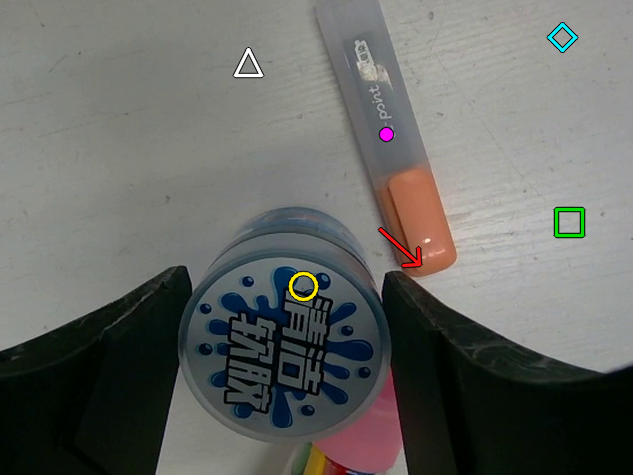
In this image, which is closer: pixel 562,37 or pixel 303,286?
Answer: Pixel 303,286
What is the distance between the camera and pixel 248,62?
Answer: 18.4 cm
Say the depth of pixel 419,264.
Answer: 18.4 cm
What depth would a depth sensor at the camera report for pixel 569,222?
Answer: 19.6 cm
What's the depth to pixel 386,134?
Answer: 17.6 cm
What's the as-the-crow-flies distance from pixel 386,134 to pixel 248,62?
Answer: 6.5 cm
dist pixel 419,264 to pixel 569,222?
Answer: 7.0 cm
